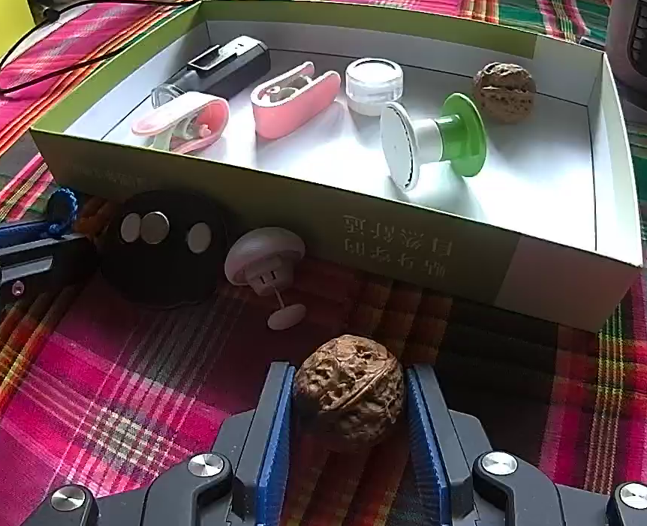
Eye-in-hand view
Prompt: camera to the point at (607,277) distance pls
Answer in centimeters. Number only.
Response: 11.1

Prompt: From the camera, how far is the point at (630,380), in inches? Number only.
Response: 4.7

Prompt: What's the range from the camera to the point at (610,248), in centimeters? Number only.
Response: 13.3

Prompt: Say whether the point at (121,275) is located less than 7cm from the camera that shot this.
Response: no

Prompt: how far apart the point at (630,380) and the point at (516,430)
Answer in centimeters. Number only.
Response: 4.3

